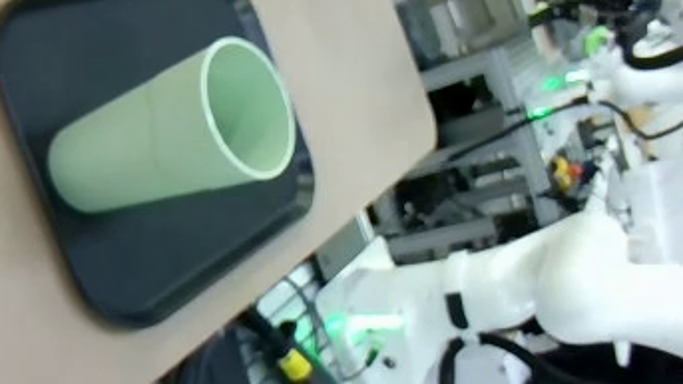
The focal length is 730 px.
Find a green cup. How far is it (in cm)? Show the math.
Location: (144, 144)
Opposite edges: (141, 85), (200, 189)
Span in pixels = √((200 − 141)² + (189 − 85)²) = 120 px
Real span ≈ 7.2 cm
Depth = focal length × real span ÷ span in pixels = 730 × 7.2 ÷ 120 = 43.8 cm
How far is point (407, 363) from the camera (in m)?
0.97
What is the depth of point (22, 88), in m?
0.50
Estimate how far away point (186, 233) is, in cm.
59.6
